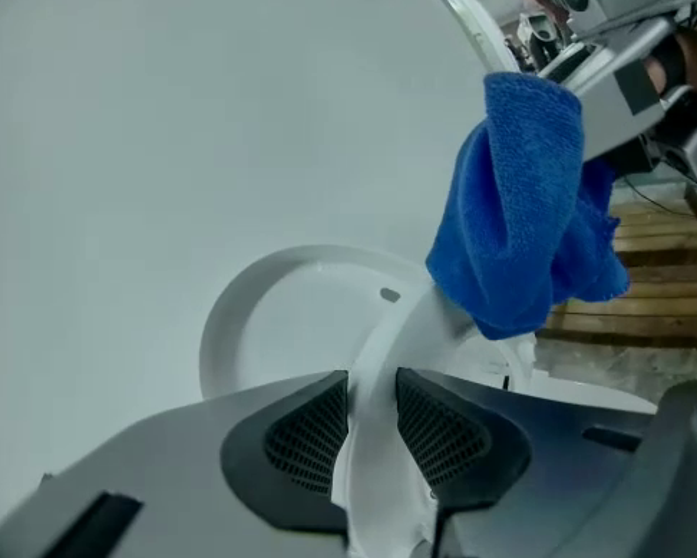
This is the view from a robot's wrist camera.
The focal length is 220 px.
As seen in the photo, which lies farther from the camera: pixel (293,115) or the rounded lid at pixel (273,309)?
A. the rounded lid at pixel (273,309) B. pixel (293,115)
B
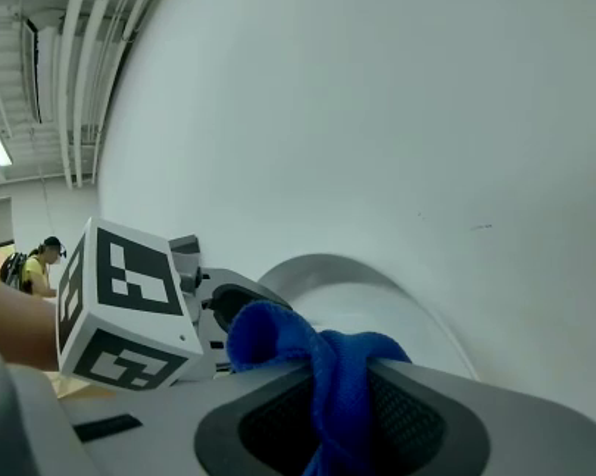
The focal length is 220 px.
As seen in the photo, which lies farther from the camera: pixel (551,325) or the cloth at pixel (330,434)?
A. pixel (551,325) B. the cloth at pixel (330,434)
A
